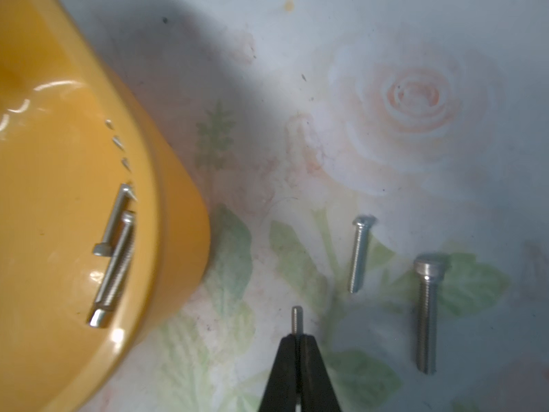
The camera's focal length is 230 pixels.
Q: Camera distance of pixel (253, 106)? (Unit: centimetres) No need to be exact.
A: 13
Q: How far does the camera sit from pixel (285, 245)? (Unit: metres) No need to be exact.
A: 0.12
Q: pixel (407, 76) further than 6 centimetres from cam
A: yes
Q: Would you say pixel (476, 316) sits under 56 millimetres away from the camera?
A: no
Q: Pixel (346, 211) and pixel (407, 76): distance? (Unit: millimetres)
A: 79
